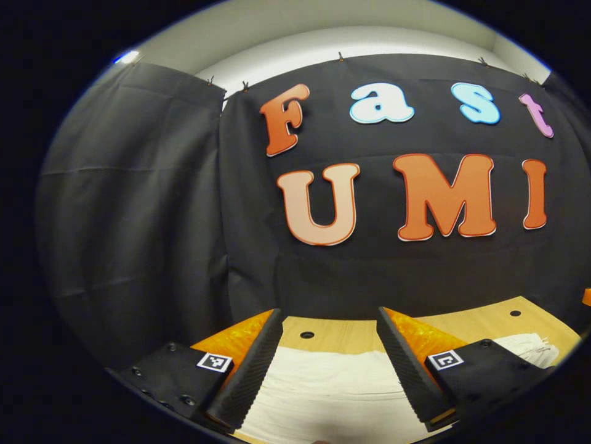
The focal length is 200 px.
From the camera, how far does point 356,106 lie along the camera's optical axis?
53.1 cm

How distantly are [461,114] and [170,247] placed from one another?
1.094 metres

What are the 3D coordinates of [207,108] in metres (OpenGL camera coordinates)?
(-0.470, 0.636, -0.764)

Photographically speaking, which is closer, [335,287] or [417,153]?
[417,153]

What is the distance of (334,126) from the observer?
0.573 m

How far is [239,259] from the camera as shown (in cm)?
74.6

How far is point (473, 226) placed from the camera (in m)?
0.379

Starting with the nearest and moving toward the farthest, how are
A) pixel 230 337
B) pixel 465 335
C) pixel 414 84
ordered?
pixel 230 337 → pixel 465 335 → pixel 414 84

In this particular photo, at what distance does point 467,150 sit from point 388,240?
15.70 inches

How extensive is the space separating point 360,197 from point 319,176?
0.151 metres

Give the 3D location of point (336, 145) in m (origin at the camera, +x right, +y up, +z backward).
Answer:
(0.122, 0.277, -0.571)

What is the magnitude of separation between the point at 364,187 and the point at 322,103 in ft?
1.281

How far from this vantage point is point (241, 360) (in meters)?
0.069

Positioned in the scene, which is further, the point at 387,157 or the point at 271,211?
the point at 271,211

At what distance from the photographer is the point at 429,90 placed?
1.308 feet

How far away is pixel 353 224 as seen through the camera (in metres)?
0.557

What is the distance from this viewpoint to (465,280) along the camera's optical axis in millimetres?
409

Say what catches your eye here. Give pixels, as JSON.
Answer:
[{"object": "trousers", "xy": [328, 382]}]
